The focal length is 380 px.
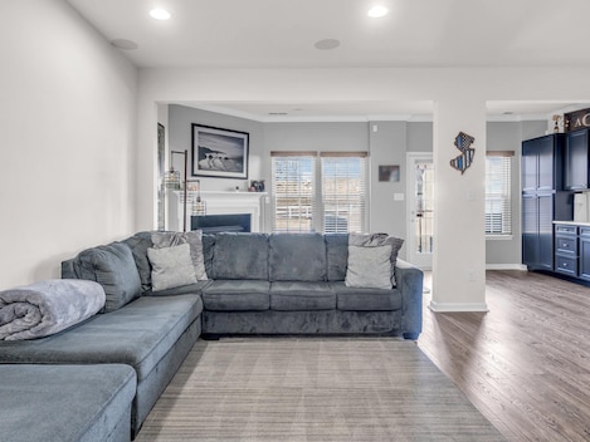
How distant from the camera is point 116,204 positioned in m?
3.64

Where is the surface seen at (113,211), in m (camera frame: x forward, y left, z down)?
(3.59, 1.75, -0.09)

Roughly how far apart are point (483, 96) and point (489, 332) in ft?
8.16

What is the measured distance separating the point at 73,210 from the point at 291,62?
8.46ft

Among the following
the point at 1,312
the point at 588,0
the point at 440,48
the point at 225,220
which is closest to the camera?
the point at 1,312

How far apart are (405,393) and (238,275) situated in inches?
73.0

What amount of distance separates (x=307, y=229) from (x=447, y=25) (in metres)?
4.20

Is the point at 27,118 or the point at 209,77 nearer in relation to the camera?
the point at 27,118

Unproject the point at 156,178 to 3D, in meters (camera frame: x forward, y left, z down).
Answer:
(4.25, 1.58, -0.48)

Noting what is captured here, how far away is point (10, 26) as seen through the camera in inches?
84.0

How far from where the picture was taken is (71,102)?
279 cm

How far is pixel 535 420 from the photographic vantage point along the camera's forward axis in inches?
86.1

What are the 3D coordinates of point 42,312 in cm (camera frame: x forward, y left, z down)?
(196, 133, 48)

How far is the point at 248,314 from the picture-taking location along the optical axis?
3293 mm

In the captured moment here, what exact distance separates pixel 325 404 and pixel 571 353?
2168 mm

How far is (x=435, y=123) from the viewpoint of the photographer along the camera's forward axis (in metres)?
4.27

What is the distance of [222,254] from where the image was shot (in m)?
3.76

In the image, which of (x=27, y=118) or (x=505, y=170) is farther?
(x=505, y=170)

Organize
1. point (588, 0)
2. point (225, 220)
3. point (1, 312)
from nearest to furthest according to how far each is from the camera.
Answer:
point (1, 312) → point (588, 0) → point (225, 220)

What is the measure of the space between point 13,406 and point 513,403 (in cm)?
254

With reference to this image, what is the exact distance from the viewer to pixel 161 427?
2016 mm

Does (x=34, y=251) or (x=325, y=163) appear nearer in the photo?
(x=34, y=251)

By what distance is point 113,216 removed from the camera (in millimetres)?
3593
